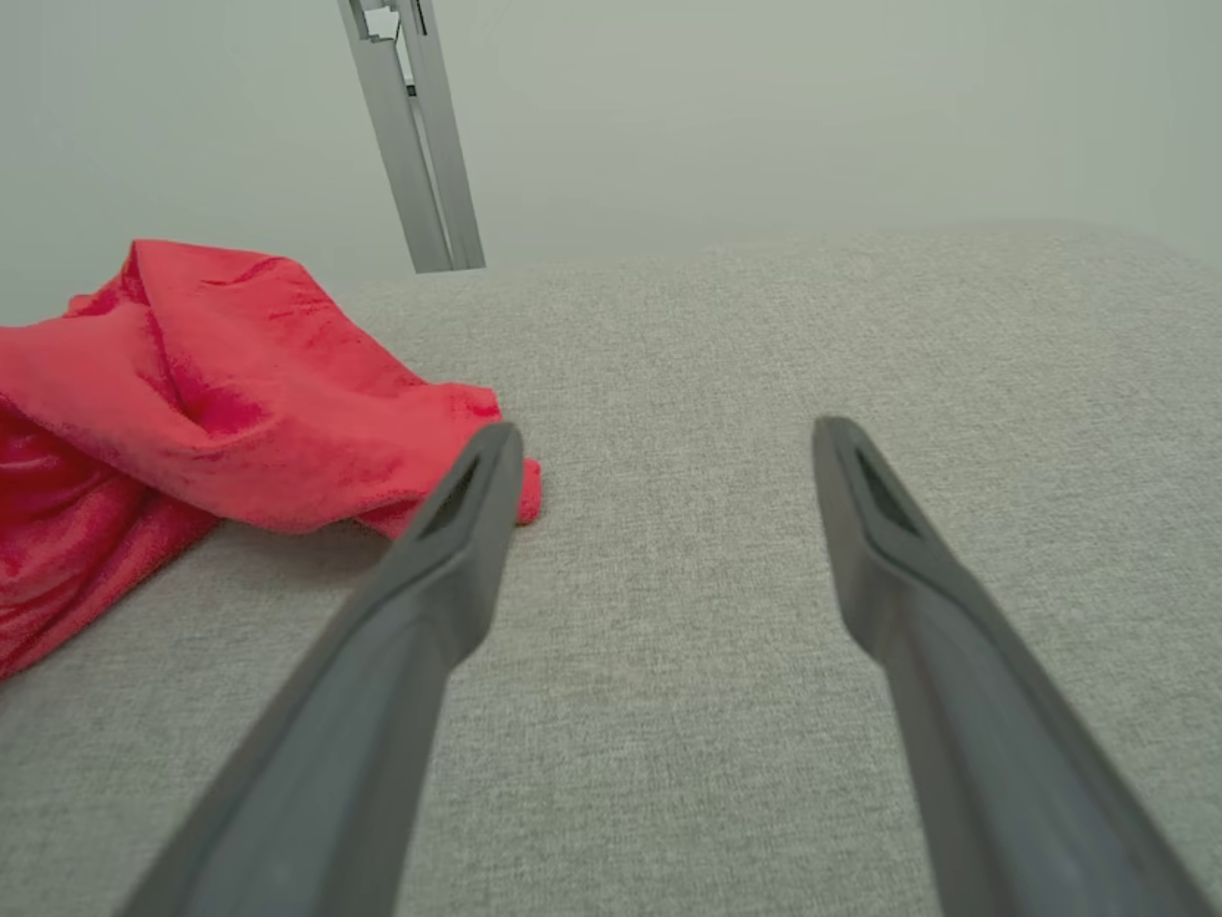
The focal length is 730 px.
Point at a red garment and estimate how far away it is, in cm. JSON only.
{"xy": [198, 403], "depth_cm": 22.5}
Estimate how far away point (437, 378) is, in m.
0.331
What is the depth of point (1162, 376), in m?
0.305
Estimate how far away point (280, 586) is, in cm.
23.6
